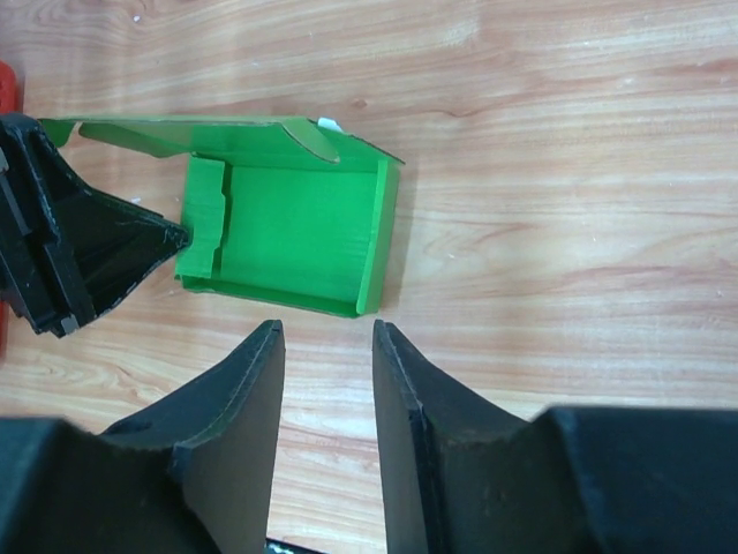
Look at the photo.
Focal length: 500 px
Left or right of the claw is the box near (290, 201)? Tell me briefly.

From what I can see, left.

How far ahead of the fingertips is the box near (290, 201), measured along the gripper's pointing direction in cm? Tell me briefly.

14.6 centimeters forward.

